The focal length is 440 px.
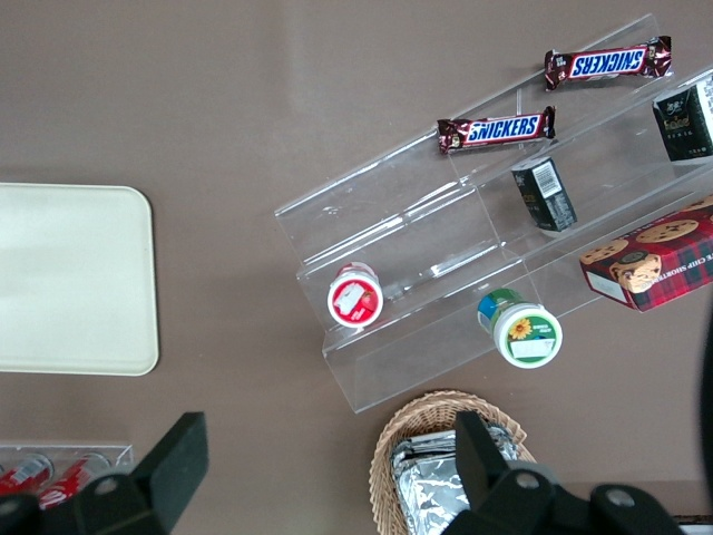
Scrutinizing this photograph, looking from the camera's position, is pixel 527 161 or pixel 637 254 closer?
pixel 637 254

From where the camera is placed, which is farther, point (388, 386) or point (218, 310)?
point (218, 310)

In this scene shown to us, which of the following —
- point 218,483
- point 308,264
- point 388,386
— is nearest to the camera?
point 388,386

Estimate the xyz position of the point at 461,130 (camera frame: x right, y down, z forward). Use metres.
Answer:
(0.114, -0.155, 0.513)

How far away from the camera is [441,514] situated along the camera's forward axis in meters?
0.531

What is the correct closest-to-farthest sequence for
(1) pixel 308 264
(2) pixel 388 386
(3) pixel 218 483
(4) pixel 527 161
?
(4) pixel 527 161 < (2) pixel 388 386 < (1) pixel 308 264 < (3) pixel 218 483

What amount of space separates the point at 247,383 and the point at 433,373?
26.4 cm

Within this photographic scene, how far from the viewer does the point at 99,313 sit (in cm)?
60.0

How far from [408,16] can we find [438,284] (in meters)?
0.329

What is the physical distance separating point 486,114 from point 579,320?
29.7cm

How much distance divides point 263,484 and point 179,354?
0.731 feet

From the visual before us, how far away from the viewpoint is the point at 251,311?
594mm

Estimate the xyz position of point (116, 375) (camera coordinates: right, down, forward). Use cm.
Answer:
(-34.1, 15.3, 61.4)

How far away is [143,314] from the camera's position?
59.6cm

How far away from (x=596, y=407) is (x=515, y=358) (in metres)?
0.352

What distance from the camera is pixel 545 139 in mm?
518

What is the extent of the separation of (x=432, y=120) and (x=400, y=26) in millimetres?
115

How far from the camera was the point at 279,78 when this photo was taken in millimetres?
541

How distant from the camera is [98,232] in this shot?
1.899ft

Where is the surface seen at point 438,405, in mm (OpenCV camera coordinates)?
(99, 187, 586)

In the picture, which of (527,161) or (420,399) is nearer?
(527,161)

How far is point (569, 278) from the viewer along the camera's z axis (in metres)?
0.487

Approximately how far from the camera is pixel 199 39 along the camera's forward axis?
1.749 feet
